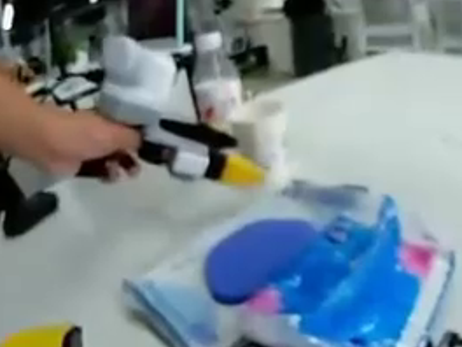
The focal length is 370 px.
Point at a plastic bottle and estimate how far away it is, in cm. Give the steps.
Pixel: (214, 72)
Edge pixels: (195, 82), (238, 76)
Span in the image = √((238 - 195)² + (82 - 76)²) = 43 px
Real span ≈ 5.7 cm
Distance from the camera = focal length × real span / span in the image = 370 × 5.7 / 43 = 49.0 cm
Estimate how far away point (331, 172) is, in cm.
44.2
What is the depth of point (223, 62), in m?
0.462
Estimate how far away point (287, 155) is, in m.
0.510
